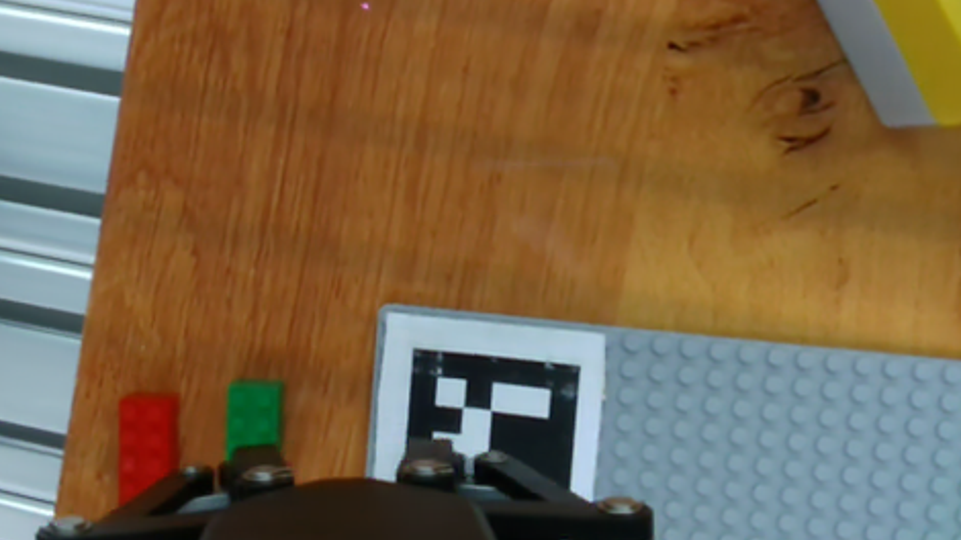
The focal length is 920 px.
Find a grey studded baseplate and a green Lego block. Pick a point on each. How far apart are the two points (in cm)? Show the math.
Grey studded baseplate: pixel (804, 455), depth ~ 26.9 cm
Green Lego block: pixel (254, 418), depth ~ 28.3 cm
Difference across the image ~ 16.1 cm
Depth difference = 28.3 - 26.9 = 1.4 cm
Distance = sqrt(difference across the image**2 + depth difference**2) = sqrt(16.1**2 + 1.4**2) = 16.2 cm
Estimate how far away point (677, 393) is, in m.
0.272
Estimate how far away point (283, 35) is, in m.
0.287
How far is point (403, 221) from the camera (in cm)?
28.4
